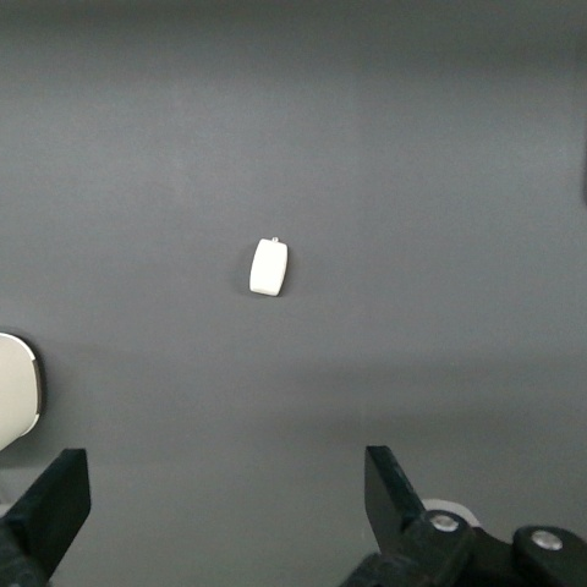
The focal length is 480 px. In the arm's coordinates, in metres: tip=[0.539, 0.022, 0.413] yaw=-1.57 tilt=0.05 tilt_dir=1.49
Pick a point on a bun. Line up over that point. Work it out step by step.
Bun: pixel (269, 267)
Going straight down, the gripper lands at: (266, 320)
Error right in the picture ≈ 0.006 m
Error up in the picture ≈ 0.065 m
Picture right, in the arm's axes = (cos(yaw), sin(yaw)) = (cos(-1.57), sin(-1.57)) = (0.001, -1.000)
Picture up, in the arm's axes = (-sin(yaw), cos(yaw)) = (1.000, 0.001)
Move = error right × picture right + error up × picture up = 0.006 × (0.001, -1.000) + 0.065 × (1.000, 0.001) = (0.065, -0.006) m
Target = tip + move = (0.539, 0.022) + (0.065, -0.006) = (0.604, 0.016) m
Length of the move = √(0.065² + (-0.006)²) = 0.065 m
Lined up before moving (within 0.02 m)? 0.065 ≥ 0.02, so no
